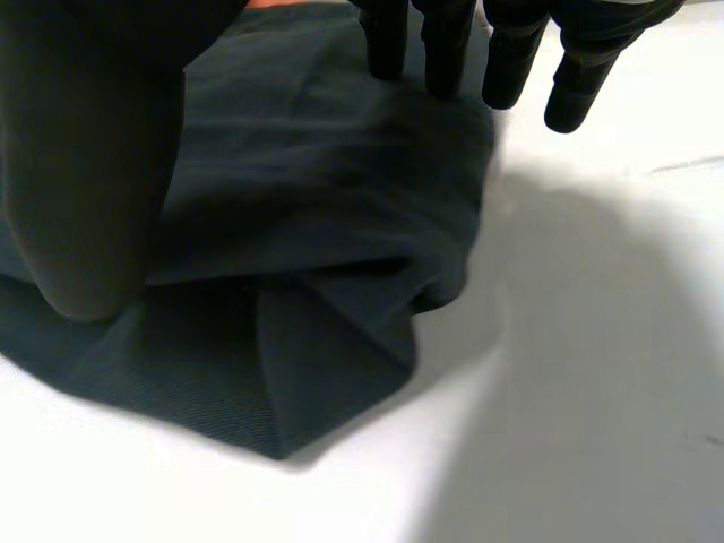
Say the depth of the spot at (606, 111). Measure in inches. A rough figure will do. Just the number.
10
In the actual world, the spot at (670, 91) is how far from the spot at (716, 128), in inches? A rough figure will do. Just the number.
2
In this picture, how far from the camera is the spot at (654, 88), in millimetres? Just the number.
258
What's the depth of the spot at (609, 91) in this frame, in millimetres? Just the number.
264
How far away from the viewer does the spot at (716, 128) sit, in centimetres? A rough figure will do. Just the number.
21
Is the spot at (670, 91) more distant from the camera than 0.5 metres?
no
